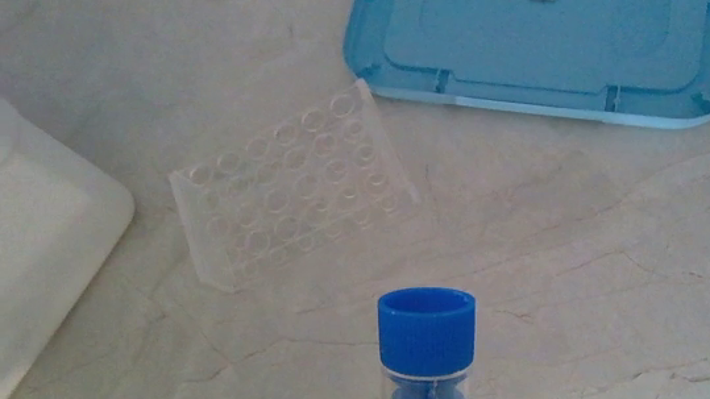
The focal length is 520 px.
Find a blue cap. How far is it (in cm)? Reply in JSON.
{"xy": [426, 324], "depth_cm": 7.6}
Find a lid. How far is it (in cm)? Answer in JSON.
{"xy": [610, 30], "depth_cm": 31.9}
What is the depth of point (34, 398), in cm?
32.7
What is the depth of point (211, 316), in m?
0.32
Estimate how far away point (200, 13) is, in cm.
39.0
